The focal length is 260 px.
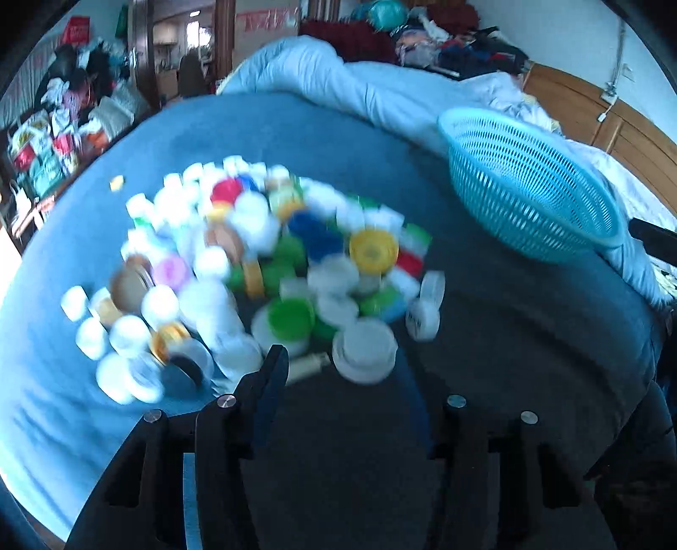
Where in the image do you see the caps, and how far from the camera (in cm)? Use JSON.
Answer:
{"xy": [262, 270], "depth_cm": 19.1}

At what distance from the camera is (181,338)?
142 mm

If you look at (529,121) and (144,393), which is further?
(529,121)

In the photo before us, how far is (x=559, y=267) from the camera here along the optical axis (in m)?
0.28

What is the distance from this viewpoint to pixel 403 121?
0.47 meters

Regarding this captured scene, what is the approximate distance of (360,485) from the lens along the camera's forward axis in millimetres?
111

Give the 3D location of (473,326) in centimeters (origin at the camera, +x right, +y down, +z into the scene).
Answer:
(11.1, 3.3, 19.3)

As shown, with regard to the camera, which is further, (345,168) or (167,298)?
(345,168)

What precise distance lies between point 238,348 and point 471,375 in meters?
0.16

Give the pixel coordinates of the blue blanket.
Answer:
(84, 402)

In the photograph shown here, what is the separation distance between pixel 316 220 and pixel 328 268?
58 millimetres

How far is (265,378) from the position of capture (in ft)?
0.29

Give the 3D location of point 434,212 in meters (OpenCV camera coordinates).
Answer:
(0.125, -0.097, 0.314)

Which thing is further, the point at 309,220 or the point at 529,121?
the point at 529,121

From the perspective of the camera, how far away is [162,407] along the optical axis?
0.12 meters

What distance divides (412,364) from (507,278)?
21.4 centimetres

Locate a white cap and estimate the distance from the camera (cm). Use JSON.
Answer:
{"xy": [365, 353], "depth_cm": 14.7}

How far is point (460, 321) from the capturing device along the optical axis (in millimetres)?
196

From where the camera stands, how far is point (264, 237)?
0.20m

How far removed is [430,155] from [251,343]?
1.656ft
